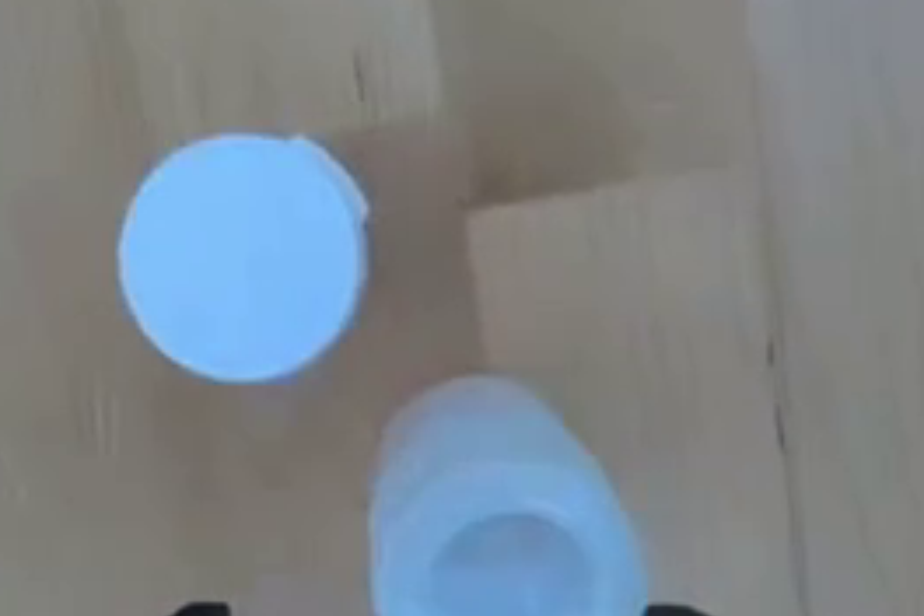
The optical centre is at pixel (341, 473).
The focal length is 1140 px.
**Question:** Please state where the capless bottle is relative to the camera as three numbers (x, y, z) in millimetres, using axes x right, y up, z backward.
**Answer:** [19, -15, -128]

